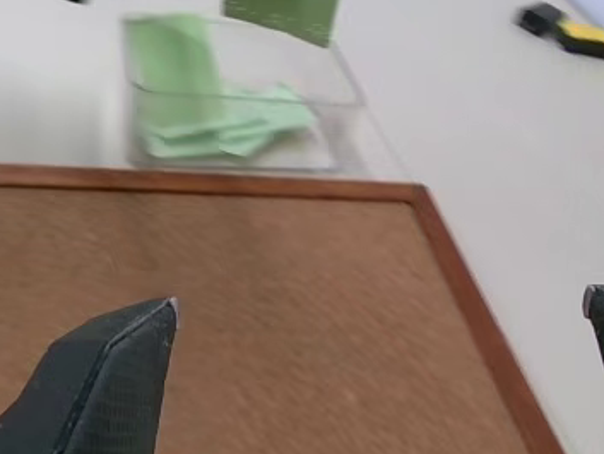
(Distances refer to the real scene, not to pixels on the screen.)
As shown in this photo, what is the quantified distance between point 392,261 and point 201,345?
0.128 m

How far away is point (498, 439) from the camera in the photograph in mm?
309

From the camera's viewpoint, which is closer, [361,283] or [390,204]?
[361,283]

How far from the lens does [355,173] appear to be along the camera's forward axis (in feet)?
1.500

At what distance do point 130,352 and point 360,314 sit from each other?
273mm

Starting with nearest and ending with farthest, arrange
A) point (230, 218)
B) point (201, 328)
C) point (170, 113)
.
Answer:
1. point (201, 328)
2. point (230, 218)
3. point (170, 113)

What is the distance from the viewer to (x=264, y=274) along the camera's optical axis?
13.89 inches

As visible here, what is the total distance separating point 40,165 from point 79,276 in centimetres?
8.4

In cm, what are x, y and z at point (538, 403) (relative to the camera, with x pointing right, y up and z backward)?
(11.7, -8.8, -32.9)

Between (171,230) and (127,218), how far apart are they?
0.080 ft

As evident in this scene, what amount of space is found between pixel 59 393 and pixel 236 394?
0.763 ft

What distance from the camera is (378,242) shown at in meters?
0.396

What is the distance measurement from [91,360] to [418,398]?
0.262 meters

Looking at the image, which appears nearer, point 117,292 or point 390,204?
point 117,292

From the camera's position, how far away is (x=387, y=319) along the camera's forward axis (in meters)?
0.350

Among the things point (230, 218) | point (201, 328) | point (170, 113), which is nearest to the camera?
point (201, 328)

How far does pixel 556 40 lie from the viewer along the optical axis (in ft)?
2.442

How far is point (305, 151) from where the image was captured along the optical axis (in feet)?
1.517

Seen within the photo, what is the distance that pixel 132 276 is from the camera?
0.332 metres

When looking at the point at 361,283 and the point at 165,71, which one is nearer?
the point at 361,283

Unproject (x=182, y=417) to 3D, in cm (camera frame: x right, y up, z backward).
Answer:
(-5.0, -8.0, -28.1)

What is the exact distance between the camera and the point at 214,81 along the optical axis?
478 mm

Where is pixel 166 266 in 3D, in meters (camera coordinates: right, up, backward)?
(-0.068, -0.020, -0.342)
